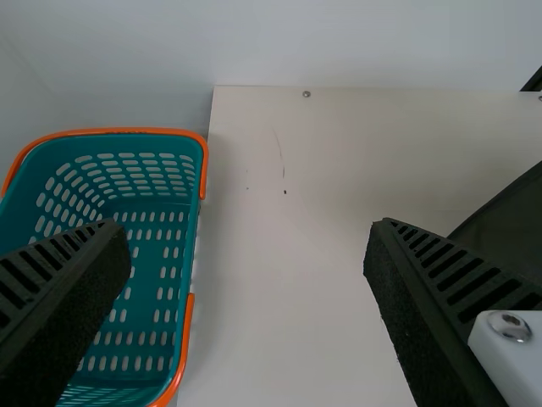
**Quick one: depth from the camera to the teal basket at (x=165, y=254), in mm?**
599 millimeters.

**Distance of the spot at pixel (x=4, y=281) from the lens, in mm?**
77 millimeters.

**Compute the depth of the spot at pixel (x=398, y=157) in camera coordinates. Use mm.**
538 millimeters.

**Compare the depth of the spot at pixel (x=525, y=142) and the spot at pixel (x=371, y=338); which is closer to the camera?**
The spot at pixel (x=371, y=338).

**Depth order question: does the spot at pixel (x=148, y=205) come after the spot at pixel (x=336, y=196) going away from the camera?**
Yes.

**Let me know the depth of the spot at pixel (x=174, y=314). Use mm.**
540 millimeters.

